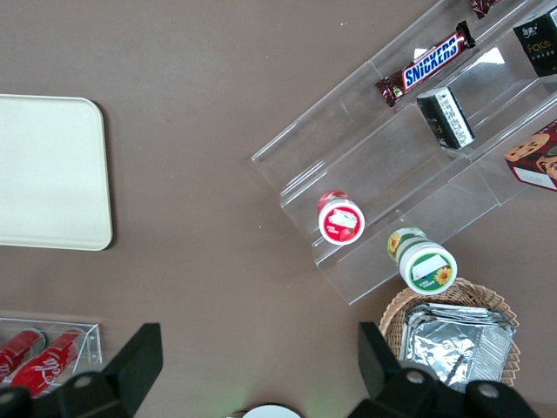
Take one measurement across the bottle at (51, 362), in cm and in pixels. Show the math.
Real span ≈ 4.8 cm
Edges: (42, 352), (60, 373)
Apparent span = √((60 − 42)² + (373 − 352)²) = 28 px
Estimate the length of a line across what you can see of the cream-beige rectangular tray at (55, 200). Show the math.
Real span ≈ 26.8 cm
Edges: (56, 97), (56, 247)
Apparent span = 247 − 97 = 150 px
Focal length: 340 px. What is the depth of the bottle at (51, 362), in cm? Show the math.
Depth = focal length × real span ÷ apparent span = 340 × 4.8 ÷ 28 = 58.3 cm
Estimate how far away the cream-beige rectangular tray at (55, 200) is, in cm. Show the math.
Depth = focal length × real span ÷ apparent span = 340 × 26.8 ÷ 150 = 60.7 cm
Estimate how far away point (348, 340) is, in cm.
63.6
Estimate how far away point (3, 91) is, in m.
0.555
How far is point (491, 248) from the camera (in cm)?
57.8
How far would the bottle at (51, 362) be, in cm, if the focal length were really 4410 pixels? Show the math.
Depth = focal length × real span ÷ apparent span = 4410 × 4.8 ÷ 28 = 756.0 cm
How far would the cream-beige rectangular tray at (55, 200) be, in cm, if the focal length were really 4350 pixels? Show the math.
Depth = focal length × real span ÷ apparent span = 4350 × 26.8 ÷ 150 = 777.2 cm
